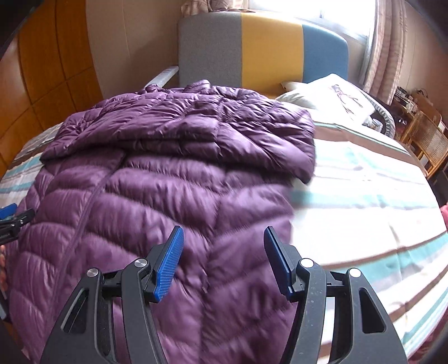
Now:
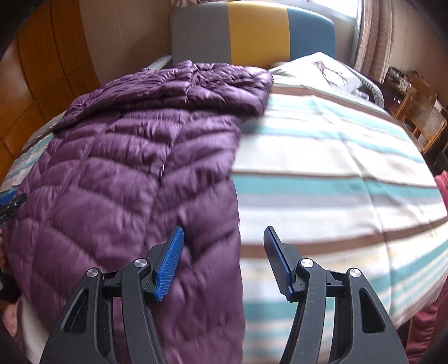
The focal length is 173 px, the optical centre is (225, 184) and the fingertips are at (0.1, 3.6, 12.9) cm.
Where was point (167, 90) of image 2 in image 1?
[189, 131]
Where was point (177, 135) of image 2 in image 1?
[216, 218]
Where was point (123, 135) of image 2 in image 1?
[133, 203]
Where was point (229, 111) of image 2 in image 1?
[275, 176]
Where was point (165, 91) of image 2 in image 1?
[187, 132]
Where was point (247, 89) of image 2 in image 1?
[294, 141]
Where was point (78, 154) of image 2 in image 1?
[72, 219]
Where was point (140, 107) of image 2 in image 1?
[151, 150]
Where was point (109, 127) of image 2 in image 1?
[110, 180]
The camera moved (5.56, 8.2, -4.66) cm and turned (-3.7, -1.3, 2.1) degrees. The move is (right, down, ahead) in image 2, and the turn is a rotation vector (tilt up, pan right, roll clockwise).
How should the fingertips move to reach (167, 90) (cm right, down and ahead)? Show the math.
In image 1: (189, 131)
Lens distortion: too large to triangulate
Depth by eye ≈ 25.1 cm
Right of the camera ≈ -9.9 cm
Down from the camera ≈ -16.0 cm
Offset = (right, down, depth) - fingertips = (-9.9, -16.0, 25.1) - (0.1, 3.6, 12.9) = (-10.0, -19.6, 12.2) cm
Between the fingers? no
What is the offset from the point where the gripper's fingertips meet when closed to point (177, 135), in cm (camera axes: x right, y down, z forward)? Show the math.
In image 1: (216, 218)
Lens distortion: small
Without the rotation = (216, 218) rotated by (3.7, 1.3, -2.1) degrees = (221, 207)
Shift in y = 207 - 135 = 72 px
Pixels from centre = 207 - 184 = 23 px
Depth = (focal length * move down - pixels from centre * move ahead) / shift = (173 * 8.2 - 23 * (-4.66)) / 72 = (1418.6 - (-107.18)) / 72 = 1525.78 / 72 = 21.2 cm
Right of the camera ≈ -6.2 cm
Down from the camera ≈ -6.4 cm
Offset = (right, down, depth) - fingertips = (-6.2, -6.4, 21.2) - (0.1, 3.6, 12.9) = (-6.3, -10.0, 8.3) cm
Between the fingers? no
